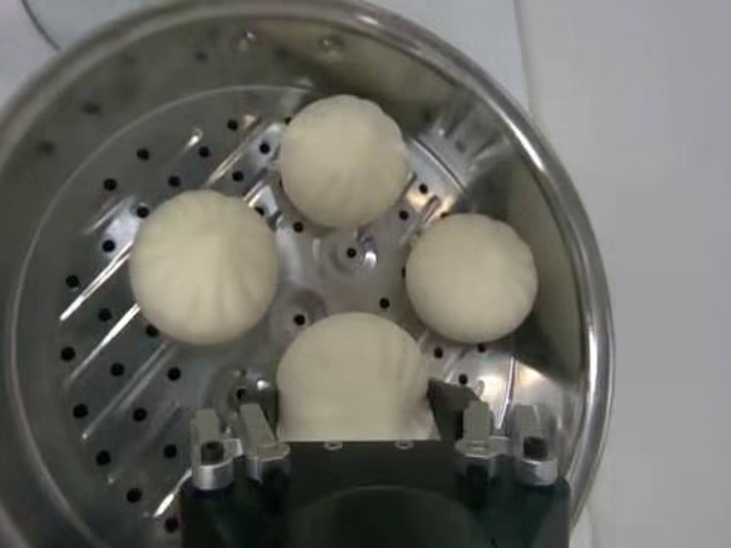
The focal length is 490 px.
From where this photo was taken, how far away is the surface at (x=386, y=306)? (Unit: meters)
Around 0.297 meters
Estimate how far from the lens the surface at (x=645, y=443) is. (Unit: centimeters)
Around 49.8 centimeters
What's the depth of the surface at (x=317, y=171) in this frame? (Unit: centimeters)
Around 25.3 centimeters
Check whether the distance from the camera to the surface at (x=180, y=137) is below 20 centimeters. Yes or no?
No
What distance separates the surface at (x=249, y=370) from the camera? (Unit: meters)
Around 0.256 meters
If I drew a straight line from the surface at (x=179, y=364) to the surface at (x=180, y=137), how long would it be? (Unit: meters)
Around 0.126 meters
